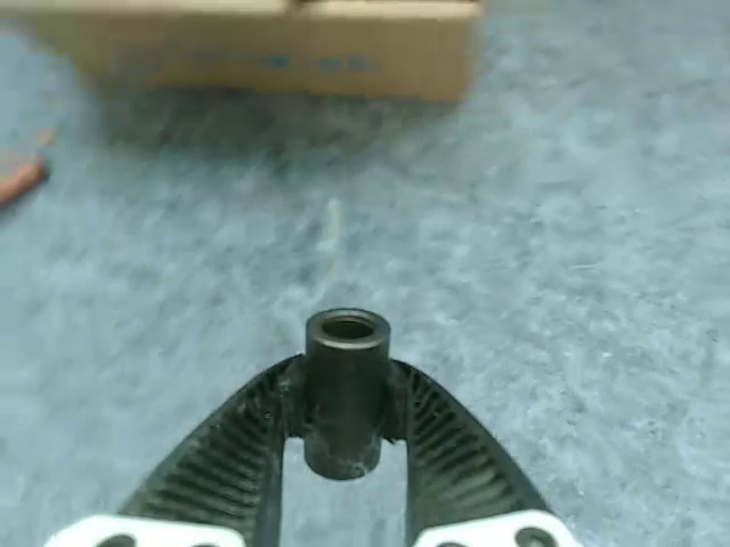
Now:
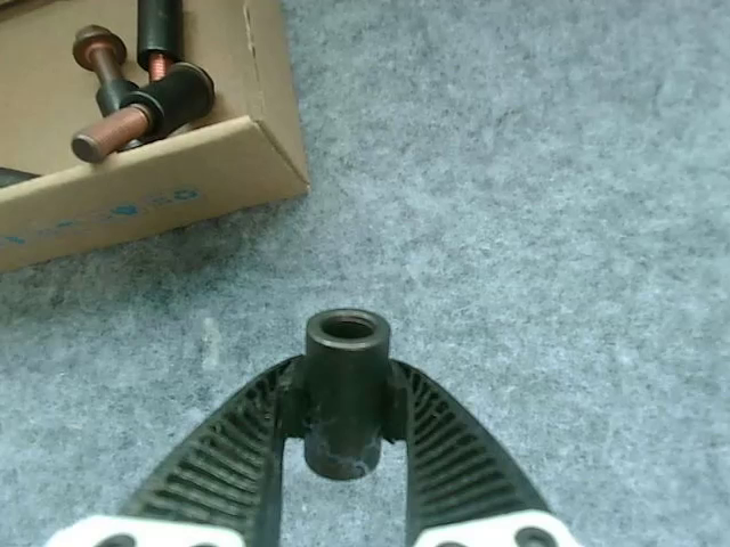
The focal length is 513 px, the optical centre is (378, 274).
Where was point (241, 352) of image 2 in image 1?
[354, 244]
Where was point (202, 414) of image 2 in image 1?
[299, 291]
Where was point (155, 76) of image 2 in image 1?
out of view
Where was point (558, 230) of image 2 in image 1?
[702, 218]
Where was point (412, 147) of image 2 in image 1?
[582, 87]
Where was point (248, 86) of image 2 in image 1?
out of view
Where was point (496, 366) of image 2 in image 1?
[599, 331]
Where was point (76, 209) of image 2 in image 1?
[236, 49]
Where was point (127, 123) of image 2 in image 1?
out of view
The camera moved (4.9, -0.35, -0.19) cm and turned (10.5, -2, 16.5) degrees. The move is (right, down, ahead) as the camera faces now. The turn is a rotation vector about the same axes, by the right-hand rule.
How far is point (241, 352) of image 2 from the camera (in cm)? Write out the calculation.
Match in image 1: (354, 244)
Lens distortion: small
With the camera's turn undone = (354, 244) rotated by (-10.5, 2, -16.5) degrees = (378, 343)
Shift in x = 378 − 241 = 137 px
Pixels from centre = 378 − 378 = 0 px
Depth = (focal length × move right − pixels from centre × move ahead) / shift = (513 × 4.9 − 0 × (-0.19)) / 137 = (2513.7 − 0) / 137 = 2513.7 / 137 = 18.3 cm
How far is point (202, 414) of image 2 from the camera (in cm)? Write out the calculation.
Match in image 1: (299, 291)
Lens distortion: small
With the camera's turn undone = (299, 291) rotated by (-10.5, 2, -16.5) degrees = (337, 405)
Shift in x = 337 − 202 = 135 px
Pixels from centre = 337 − 378 = -41 px
Depth = (focal length × move right − pixels from centre × move ahead) / shift = (513 × 4.9 − (-41) × (-0.19)) / 135 = (2513.7 − 7.79) / 135 = 2505.91 / 135 = 18.6 cm
